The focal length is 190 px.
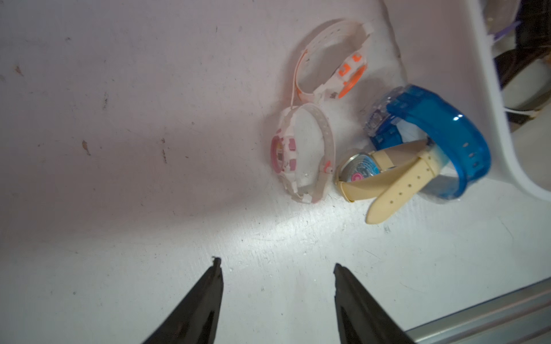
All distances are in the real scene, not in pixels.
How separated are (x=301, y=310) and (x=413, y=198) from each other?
5.52 inches

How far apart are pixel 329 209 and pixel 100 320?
0.696ft

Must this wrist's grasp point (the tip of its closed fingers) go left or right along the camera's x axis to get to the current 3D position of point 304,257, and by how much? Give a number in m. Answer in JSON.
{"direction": "right", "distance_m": 0.026}

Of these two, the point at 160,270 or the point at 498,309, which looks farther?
the point at 498,309

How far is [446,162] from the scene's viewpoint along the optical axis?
11.4 centimetres

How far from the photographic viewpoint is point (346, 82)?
0.426 feet

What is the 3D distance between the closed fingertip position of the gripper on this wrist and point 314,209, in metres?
0.08

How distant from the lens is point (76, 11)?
13.5 cm

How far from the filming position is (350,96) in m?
0.16

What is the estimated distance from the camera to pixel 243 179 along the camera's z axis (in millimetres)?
158

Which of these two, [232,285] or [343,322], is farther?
[232,285]

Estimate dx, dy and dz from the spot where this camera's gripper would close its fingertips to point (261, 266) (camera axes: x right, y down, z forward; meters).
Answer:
(-0.013, 0.029, 0.073)

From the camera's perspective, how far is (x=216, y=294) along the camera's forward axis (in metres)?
0.09

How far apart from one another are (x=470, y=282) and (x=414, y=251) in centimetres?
7.2

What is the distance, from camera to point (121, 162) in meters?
0.15

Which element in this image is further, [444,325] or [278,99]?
[444,325]

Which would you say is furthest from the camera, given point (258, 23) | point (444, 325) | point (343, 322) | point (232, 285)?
point (444, 325)

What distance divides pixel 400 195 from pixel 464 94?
67 millimetres

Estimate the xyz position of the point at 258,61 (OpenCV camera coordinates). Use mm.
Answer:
(-14, -78, 149)

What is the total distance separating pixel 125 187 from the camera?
0.15 metres

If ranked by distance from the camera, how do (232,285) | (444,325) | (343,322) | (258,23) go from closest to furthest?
(343,322) < (258,23) < (232,285) < (444,325)

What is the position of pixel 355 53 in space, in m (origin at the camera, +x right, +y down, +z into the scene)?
(0.052, -0.072, 0.127)

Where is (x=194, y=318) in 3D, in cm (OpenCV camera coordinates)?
(-2.8, 4.8, 6.6)

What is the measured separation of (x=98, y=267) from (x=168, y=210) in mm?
71

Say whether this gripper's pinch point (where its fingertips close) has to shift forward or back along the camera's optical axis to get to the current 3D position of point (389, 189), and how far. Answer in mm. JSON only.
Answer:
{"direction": "forward", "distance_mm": 19}

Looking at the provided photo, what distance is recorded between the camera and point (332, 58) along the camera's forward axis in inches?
6.05
